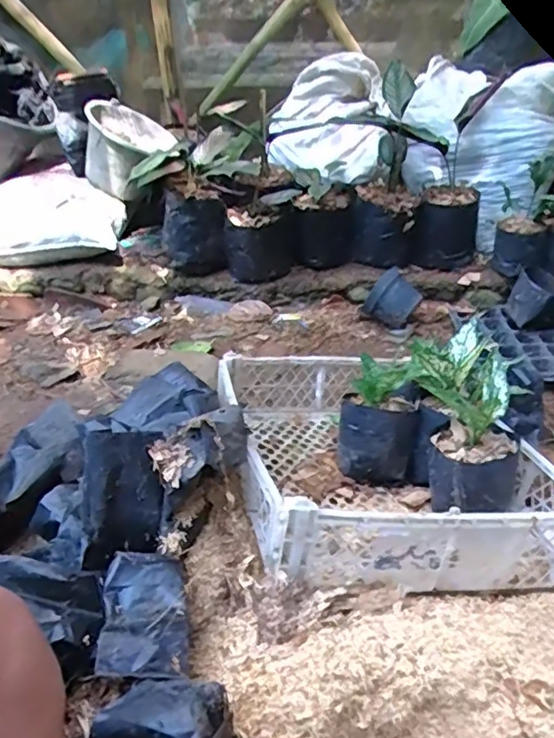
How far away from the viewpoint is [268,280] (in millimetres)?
1456

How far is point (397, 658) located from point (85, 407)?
32.60 inches

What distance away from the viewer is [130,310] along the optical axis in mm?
1447

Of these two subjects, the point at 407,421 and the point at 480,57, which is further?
the point at 480,57

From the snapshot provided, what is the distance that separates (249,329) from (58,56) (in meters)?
0.866

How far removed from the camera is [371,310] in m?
1.348

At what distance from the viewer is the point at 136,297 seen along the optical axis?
1441 millimetres

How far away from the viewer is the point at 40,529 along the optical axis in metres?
0.825

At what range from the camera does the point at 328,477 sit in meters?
0.882

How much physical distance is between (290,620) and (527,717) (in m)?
0.227

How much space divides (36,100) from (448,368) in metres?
1.375

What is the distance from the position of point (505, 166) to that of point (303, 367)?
2.648ft

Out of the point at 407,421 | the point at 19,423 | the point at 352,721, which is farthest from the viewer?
the point at 19,423

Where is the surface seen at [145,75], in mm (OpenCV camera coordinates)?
(-405, -902, 1792)

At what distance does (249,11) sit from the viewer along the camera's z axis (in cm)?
240.5

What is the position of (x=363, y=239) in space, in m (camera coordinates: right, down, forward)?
(0.212, -0.318, 1.427)

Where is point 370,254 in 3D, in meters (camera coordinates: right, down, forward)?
(0.233, -0.286, 1.452)

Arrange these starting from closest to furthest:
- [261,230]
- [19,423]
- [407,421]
[407,421] → [19,423] → [261,230]

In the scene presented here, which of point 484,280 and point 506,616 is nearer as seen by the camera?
point 506,616

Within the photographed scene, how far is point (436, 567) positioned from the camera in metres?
0.644

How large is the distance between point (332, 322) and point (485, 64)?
772 mm

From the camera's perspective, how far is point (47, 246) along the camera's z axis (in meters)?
1.472

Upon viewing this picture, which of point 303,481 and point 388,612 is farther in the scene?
point 303,481
